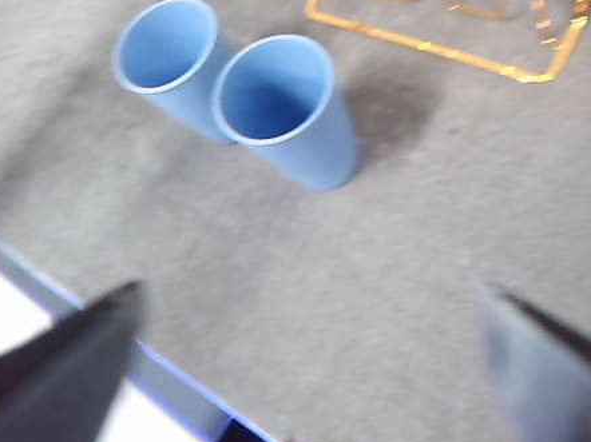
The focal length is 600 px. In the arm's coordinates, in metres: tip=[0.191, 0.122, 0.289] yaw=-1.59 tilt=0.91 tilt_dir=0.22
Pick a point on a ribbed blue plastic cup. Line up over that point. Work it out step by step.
Ribbed blue plastic cup: at (278, 102)
Where the gripper would land: (452, 437)
Offset right in the image ≈ -0.100 m
Offset up in the image ≈ 0.229 m
Image right, in the arm's axes = (cos(yaw), sin(yaw)) = (cos(-1.59), sin(-1.59)) = (-0.019, -1.000)
Image up, in the arm's axes = (-sin(yaw), cos(yaw)) = (1.000, -0.019)
Move = offset right × image right + offset up × image up = -0.100 × (-0.019, -1.000) + 0.229 × (1.000, -0.019) = (0.231, 0.096) m
Goal = tip + move = (0.191, 0.122) + (0.231, 0.096) = (0.422, 0.218) m
Distance to move = √(0.231² + 0.096²) = 0.250 m
Lined up to begin with (within 0.02 m)? 0.250 ≥ 0.02, so no
